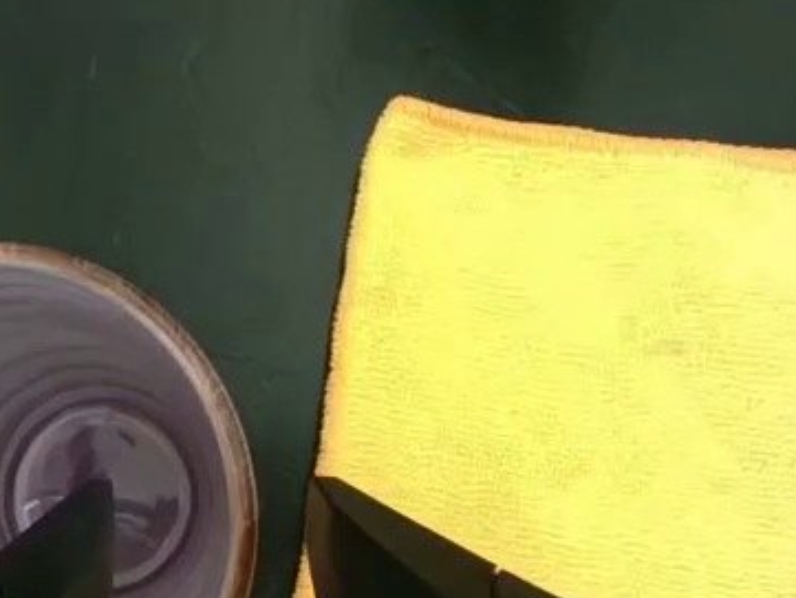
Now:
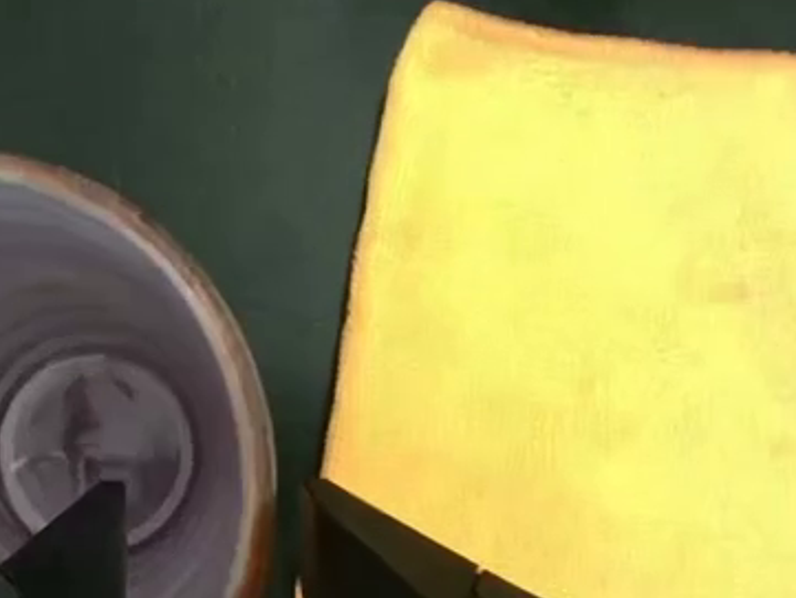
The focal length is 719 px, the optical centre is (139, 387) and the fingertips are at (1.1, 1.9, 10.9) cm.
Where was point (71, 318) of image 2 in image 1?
[79, 377]
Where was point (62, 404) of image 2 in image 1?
[71, 451]
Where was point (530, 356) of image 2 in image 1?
[493, 403]
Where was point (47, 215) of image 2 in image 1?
[60, 293]
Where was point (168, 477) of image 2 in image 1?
[168, 519]
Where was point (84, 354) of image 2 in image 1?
[91, 408]
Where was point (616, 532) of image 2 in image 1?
[576, 561]
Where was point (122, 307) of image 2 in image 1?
[123, 368]
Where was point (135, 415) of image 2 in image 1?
[136, 461]
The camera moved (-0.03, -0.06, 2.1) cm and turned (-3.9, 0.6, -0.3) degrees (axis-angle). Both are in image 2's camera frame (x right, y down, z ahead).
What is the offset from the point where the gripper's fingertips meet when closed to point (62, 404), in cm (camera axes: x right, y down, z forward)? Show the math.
In image 1: (71, 451)
Lens distortion: small
Corrected for the turn = (71, 451) rotated by (3.9, -0.6, 0.3) degrees = (63, 402)
Disparity in y = 402 - 404 = -2 px, too small to triangulate
Depth ≈ 17.2 cm
Right of the camera = (x - centre x) · depth / focal length = (62 - 139) · 17.2 / 719 = -1.8 cm
Down from the camera = (y - centre y) · depth / focal length = (404 - 387) · 17.2 / 719 = 0.4 cm
Offset = (right, down, depth) - fingertips = (-1.8, 0.4, 17.2) - (1.1, 1.9, 10.9) = (-2.9, -1.5, 6.3) cm
Between the fingers? no
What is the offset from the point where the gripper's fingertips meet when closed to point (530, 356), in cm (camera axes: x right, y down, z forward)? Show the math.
In image 1: (493, 403)
Lens distortion: small
Corrected for the turn = (493, 403) rotated by (3.9, -0.6, 0.3) degrees = (484, 356)
Disparity in x = 484 - 530 = -46 px
Pixels from centre = 484 - 139 = 345 px
Depth = (focal length · move right - pixels from centre · move ahead) / disparity = (719 · (-0.03) - 345 · 2.1) / (-46) = (-21.57 - 724.5) / (-46) = -746.07 / (-46) = 16.2 cm
Right of the camera = (x - centre x) · depth / focal length = (530 - 139) · 16.2 / 719 = 8.8 cm
Down from the camera = (y - centre y) · depth / focal length = (356 - 387) · 16.2 / 719 = -0.7 cm
Offset = (right, down, depth) - fingertips = (8.8, -0.7, 16.2) - (1.1, 1.9, 10.9) = (7.7, -2.6, 5.3) cm
Between the fingers? no
